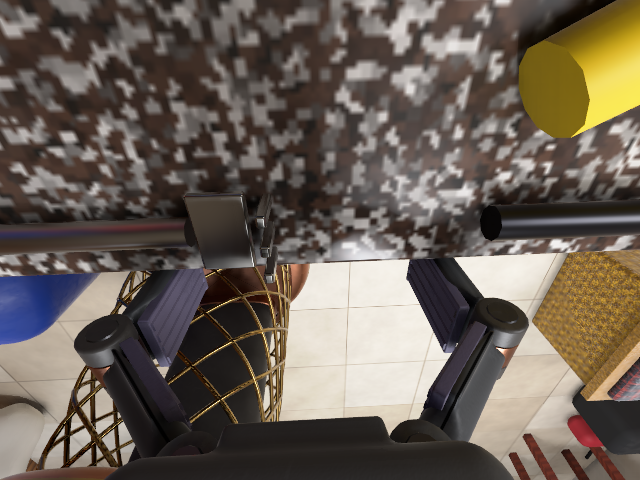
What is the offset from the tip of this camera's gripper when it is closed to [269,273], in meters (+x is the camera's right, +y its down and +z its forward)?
(-0.009, 0.000, -0.047)

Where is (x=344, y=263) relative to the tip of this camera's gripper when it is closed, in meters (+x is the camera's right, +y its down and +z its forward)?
(0.111, 0.090, 1.097)

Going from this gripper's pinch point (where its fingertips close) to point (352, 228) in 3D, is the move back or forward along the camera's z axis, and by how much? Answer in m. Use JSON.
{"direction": "back", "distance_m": 0.033}

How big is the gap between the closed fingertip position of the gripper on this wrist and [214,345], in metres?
0.84

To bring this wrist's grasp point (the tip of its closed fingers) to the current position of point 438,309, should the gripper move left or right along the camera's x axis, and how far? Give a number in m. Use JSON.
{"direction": "right", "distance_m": 0.051}

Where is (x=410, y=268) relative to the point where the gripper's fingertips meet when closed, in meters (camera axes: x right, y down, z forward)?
(0.048, 0.003, -0.002)

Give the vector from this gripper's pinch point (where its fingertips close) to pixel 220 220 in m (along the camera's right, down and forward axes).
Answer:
(-0.025, -0.016, -0.046)

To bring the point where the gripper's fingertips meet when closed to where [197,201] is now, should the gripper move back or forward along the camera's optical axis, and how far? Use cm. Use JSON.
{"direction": "back", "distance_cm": 5.0}

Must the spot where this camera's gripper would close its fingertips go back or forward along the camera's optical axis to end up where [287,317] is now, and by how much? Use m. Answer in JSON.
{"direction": "forward", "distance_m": 0.794}

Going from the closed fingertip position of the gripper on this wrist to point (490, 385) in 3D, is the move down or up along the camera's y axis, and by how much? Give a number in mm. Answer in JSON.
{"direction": "down", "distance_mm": 31}

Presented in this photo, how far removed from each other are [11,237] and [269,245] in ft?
0.26

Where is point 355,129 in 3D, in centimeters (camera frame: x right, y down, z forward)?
(1.0, -3.2, 8.5)

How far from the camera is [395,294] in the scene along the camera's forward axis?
134.3 cm

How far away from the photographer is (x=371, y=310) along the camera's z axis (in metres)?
1.39

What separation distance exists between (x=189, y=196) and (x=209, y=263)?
0.081 feet

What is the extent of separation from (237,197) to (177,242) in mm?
25

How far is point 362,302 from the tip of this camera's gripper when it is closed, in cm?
127.6

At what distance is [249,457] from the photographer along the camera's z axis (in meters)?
0.05

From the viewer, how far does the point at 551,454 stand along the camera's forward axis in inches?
94.66

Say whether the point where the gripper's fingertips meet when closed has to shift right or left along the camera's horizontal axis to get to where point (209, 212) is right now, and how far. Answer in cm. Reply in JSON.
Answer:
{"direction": "left", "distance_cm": 2.8}
